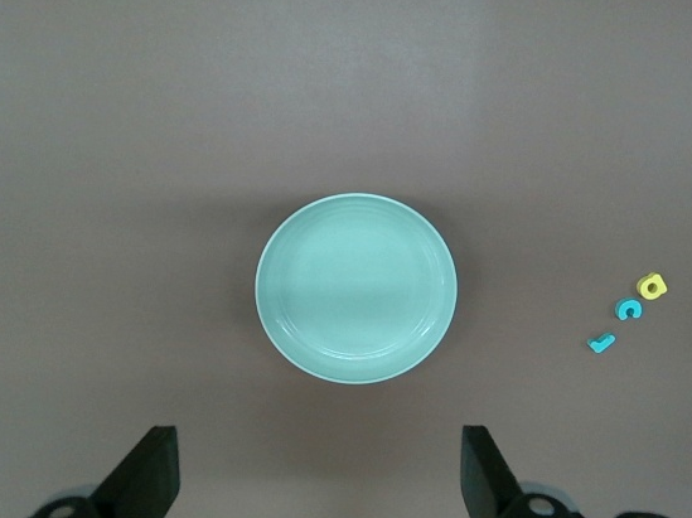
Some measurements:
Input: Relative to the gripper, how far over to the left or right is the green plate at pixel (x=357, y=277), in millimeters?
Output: In the left-right direction, the green plate at pixel (x=357, y=277) is displaced from the claw by 15 mm to the right.
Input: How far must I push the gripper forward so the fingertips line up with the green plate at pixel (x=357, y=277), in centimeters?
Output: The fingertips would draw even with the green plate at pixel (x=357, y=277) after a forward move of 33.8 cm.
